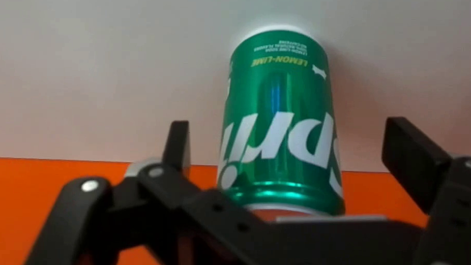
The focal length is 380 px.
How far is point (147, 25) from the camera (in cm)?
22.1
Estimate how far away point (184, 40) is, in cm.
22.7
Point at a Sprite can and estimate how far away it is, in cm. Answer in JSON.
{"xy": [278, 170], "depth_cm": 15.3}
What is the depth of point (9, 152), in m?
0.37
